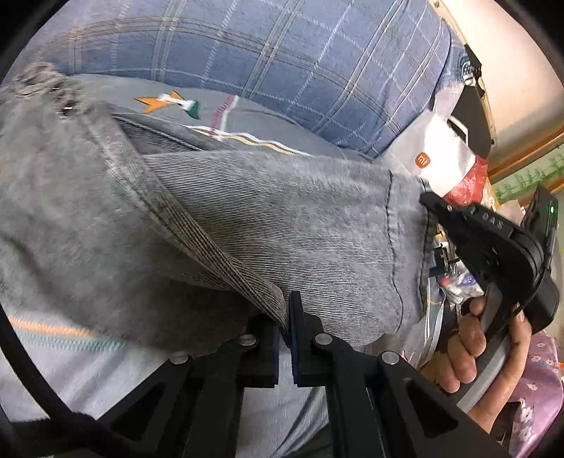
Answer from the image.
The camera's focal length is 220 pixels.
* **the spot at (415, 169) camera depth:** 380 mm
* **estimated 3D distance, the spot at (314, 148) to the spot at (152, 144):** 253 mm
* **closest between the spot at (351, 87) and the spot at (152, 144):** the spot at (152, 144)
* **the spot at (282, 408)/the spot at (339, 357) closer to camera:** the spot at (339, 357)
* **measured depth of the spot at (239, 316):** 165 mm
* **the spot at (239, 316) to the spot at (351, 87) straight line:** 400 mm
